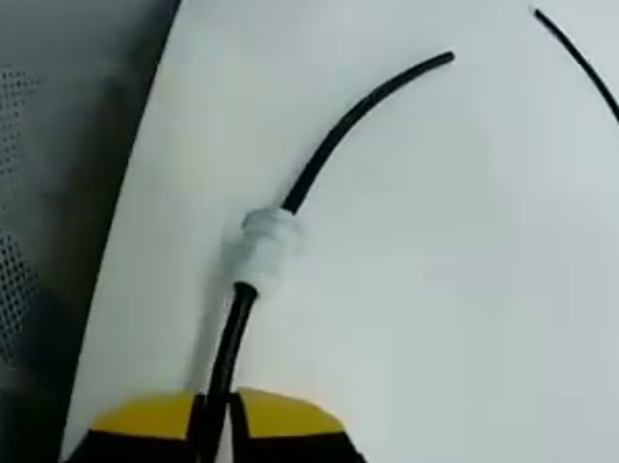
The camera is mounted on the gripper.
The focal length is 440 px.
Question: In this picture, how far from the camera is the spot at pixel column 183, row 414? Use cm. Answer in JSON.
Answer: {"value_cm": 9.4}

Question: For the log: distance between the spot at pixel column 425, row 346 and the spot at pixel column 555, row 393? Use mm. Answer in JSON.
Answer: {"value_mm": 72}

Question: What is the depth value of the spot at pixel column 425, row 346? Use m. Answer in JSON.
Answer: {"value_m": 0.160}

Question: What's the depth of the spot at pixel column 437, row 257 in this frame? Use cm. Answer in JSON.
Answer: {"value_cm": 17.9}

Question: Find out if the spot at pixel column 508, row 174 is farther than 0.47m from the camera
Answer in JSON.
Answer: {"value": false}

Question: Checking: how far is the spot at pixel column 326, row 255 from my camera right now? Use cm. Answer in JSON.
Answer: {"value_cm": 16.9}

